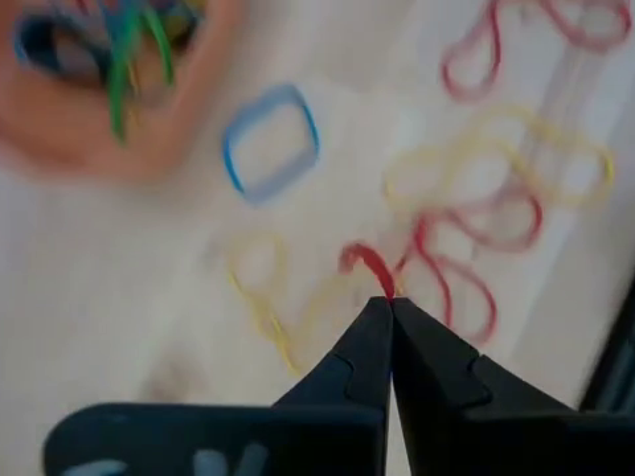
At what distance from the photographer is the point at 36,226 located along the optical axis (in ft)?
0.842

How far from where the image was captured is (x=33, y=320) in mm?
254

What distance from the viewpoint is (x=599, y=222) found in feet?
0.806

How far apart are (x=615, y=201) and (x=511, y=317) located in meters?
0.094

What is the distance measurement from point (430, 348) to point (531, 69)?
240 mm

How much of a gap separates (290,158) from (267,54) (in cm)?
6.4

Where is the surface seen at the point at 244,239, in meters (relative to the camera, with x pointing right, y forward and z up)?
(-0.042, 0.252, -0.001)

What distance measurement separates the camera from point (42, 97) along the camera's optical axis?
257 millimetres

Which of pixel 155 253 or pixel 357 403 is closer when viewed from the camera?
pixel 357 403

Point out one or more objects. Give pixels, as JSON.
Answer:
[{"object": "red band", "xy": [438, 258]}]

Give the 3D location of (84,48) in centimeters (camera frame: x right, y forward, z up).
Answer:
(-13.1, 24.6, 10.7)

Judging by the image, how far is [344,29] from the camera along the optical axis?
0.256 m

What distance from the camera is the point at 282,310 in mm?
249

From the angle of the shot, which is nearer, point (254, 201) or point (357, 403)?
point (357, 403)

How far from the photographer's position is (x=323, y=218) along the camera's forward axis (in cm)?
25.1

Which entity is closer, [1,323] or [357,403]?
[357,403]

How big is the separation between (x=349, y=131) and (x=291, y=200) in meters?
0.053

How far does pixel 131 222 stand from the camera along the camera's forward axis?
0.255 metres
